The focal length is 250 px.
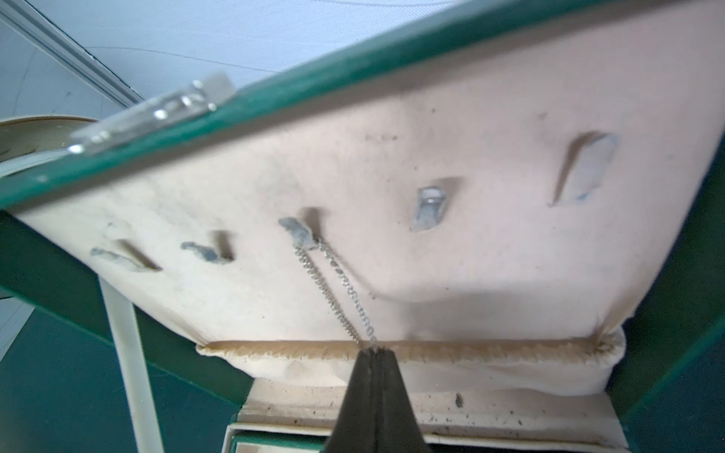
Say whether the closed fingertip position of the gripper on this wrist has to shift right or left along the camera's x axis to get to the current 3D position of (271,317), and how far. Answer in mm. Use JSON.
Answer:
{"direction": "left", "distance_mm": 46}

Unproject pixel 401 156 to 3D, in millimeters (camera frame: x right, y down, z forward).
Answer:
(7, -14, 60)

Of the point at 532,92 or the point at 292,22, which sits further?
the point at 292,22

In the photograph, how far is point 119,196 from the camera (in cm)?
7.5

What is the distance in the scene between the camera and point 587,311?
0.300 ft

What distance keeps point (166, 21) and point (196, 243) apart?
19.04 inches

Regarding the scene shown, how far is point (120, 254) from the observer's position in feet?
0.32

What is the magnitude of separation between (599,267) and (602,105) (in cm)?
4.9

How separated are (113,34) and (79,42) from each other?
0.09 m

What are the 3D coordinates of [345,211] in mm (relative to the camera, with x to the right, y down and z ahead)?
(-7, -2, 72)

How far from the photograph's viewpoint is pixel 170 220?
0.263 ft

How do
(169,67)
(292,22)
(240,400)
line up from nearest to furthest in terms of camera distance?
(240,400) < (292,22) < (169,67)

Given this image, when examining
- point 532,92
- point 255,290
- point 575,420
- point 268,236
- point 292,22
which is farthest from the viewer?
point 292,22

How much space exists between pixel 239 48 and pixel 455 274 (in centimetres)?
47.9

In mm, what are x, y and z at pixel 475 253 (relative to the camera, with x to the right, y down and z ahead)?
(32, 9, 79)

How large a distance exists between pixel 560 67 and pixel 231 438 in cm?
23.6

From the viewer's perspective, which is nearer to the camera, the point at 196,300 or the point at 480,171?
the point at 480,171

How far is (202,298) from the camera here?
0.11m

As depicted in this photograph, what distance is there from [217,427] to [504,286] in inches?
7.53

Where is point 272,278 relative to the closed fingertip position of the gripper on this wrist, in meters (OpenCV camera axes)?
(-0.038, -0.030, 0.001)

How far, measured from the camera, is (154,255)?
9.4 centimetres

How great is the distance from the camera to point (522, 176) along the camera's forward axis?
0.200 feet

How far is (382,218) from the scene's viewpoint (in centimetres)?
7.3

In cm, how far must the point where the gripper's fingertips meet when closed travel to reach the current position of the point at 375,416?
3.0

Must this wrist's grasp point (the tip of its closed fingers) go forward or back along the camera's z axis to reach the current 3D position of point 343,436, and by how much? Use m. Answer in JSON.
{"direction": "back", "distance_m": 0.034}

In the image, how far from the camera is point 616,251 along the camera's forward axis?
0.236ft
